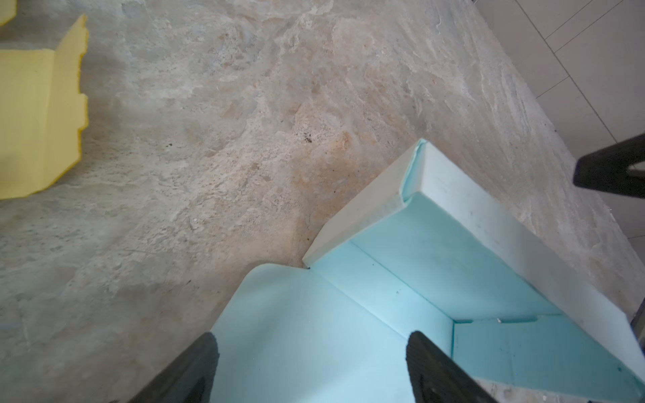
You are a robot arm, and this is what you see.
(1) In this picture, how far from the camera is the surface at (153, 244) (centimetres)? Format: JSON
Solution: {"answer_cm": 14.1}
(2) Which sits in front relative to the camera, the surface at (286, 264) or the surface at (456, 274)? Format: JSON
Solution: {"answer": "surface at (456, 274)"}
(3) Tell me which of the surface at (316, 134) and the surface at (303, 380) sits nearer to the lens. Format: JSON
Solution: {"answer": "surface at (303, 380)"}
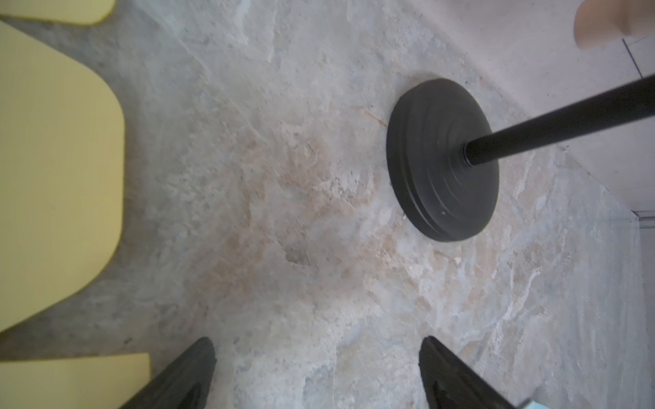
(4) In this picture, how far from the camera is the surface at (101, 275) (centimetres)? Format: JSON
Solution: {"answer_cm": 8.3}
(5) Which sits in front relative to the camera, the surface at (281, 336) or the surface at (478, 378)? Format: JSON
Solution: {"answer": "surface at (478, 378)"}
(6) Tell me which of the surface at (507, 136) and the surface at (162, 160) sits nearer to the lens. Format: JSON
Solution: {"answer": "surface at (162, 160)"}
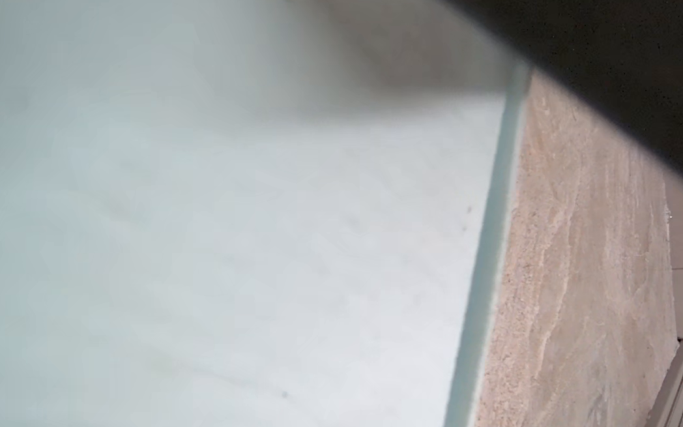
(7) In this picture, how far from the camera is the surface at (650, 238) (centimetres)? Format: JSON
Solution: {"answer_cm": 41.6}
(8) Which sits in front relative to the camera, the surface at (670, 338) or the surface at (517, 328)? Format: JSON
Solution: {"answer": "surface at (517, 328)"}
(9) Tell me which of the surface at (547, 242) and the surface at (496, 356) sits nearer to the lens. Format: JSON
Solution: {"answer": "surface at (496, 356)"}
